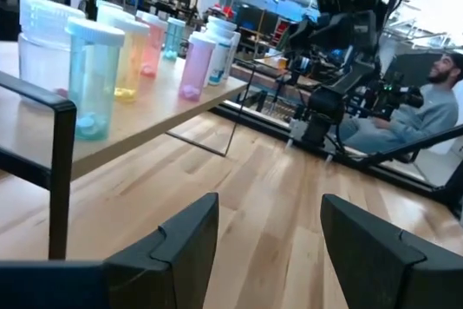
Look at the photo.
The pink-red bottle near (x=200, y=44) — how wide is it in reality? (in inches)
About 0.9 in.
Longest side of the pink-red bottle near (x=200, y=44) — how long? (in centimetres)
About 6.3 cm.
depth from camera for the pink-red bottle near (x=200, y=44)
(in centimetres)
Maybe 26.6 cm.
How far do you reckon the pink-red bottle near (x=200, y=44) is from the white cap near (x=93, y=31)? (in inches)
Somewhere around 5.7 in.
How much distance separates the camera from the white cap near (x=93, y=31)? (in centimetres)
13.2 cm, roughly.
